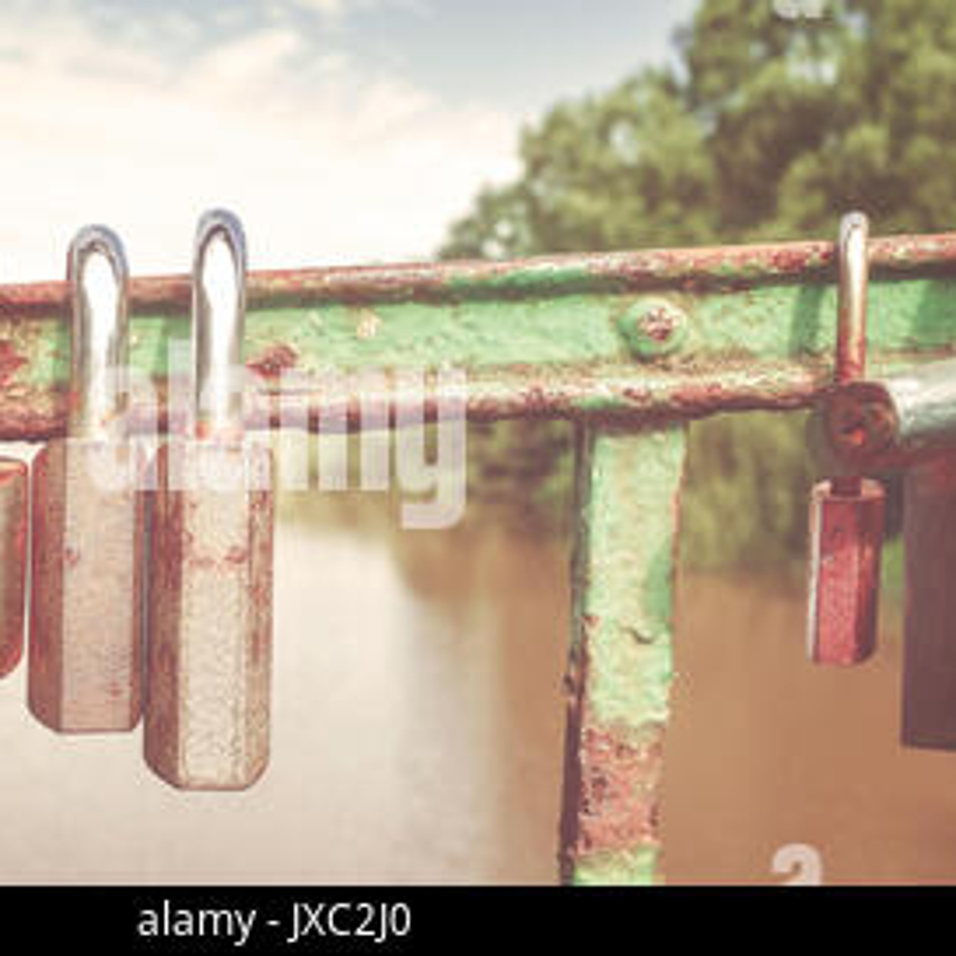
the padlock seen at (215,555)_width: 22 mm
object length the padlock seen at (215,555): 105 mm
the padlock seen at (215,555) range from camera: 257 mm
